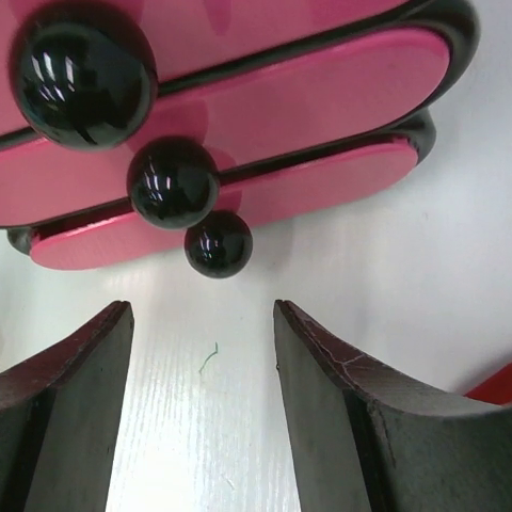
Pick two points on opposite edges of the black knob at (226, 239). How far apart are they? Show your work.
True size ≈ 2.9 cm
Edge pixels: (193, 266), (246, 225)
Size in pixels = √((246 − 193)² + (266 − 225)²) = 67 px
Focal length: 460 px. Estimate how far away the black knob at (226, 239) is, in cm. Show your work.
Distance = focal length × true size / size in pixels = 460 × 2.9 / 67 = 19.9 cm
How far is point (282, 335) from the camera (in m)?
0.135
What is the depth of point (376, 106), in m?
0.147
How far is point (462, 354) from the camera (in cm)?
19.9
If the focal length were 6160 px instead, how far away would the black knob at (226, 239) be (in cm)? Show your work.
Distance = focal length × true size / size in pixels = 6160 × 2.9 / 67 = 266.6 cm
